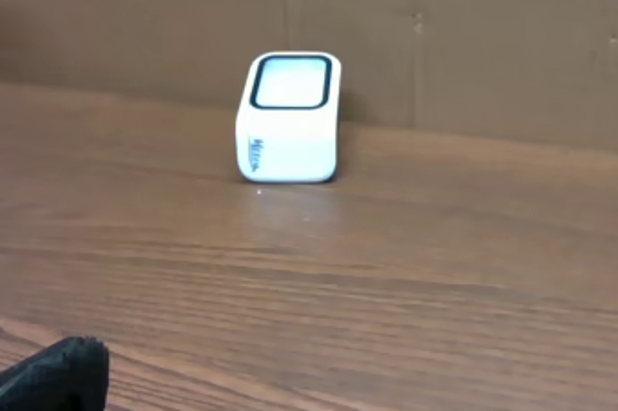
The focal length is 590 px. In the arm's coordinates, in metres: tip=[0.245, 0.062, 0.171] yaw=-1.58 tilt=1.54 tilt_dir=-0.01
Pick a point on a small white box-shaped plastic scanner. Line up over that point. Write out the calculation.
Small white box-shaped plastic scanner: pixel (290, 120)
Spot straight below the gripper: below the image
Gap right in the image ≈ -0.089 m
Gap up in the image ≈ 0.408 m
Image right, in the arm's axes = (cos(yaw), sin(yaw)) = (cos(-1.58), sin(-1.58)) = (-0.009, -1.000)
Image up, in the arm's axes = (-sin(yaw), cos(yaw)) = (1.000, -0.009)
Move = gap right × image right + gap up × image up = -0.089 × (-0.009, -1.000) + 0.408 × (1.000, -0.009) = (0.409, 0.085) m
Goal = tip + move = (0.245, 0.062) + (0.409, 0.085) = (0.654, 0.147) m
Distance to move = √(0.409² + 0.085²) = 0.418 m
Lined up before moving (within 0.02 m)? 0.418 ≥ 0.02, so no
